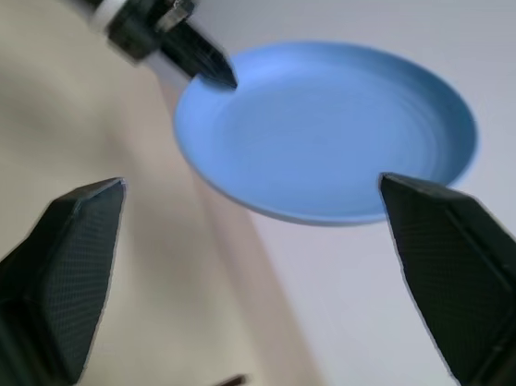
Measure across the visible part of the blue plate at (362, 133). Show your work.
Real span ≈ 18.3 cm
Opposite edges: (175, 133), (477, 133)
Span in the image = 477 − 175 = 302 px
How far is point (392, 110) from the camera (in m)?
0.249
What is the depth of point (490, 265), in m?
0.061
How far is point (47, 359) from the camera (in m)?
0.062
